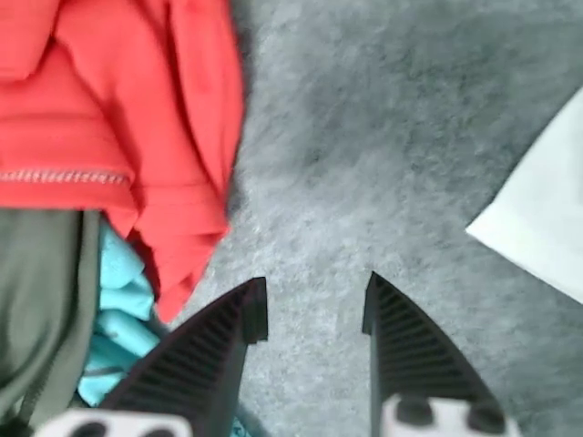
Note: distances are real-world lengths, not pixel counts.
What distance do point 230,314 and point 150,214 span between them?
2.26 inches

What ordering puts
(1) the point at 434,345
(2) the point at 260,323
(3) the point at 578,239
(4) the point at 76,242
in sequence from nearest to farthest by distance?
1. (1) the point at 434,345
2. (2) the point at 260,323
3. (4) the point at 76,242
4. (3) the point at 578,239

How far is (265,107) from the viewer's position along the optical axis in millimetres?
164

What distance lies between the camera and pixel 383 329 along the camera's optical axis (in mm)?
104

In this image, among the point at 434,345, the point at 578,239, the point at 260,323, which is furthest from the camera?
the point at 578,239

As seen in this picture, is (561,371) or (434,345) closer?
(434,345)

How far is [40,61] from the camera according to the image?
0.430 ft

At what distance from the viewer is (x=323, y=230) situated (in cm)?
17.8

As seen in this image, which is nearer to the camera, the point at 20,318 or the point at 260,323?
the point at 260,323

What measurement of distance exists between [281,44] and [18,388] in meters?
0.166

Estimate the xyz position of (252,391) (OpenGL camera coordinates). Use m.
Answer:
(-0.018, -0.085, -0.203)

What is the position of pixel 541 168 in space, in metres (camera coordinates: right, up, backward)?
(0.102, 0.021, -0.168)

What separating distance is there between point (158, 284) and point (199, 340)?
78 millimetres

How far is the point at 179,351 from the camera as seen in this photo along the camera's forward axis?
3.75 inches

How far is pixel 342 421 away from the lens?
0.204 m

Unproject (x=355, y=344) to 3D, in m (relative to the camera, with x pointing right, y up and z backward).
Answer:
(0.031, -0.059, -0.193)

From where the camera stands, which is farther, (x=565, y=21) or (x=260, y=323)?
(x=565, y=21)

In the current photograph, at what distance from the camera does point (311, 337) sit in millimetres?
193

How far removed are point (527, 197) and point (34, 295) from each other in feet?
0.640

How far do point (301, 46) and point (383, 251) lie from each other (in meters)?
0.091

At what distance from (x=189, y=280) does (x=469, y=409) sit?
12.6 centimetres

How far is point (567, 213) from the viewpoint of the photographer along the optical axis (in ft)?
0.568

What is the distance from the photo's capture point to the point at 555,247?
177 millimetres
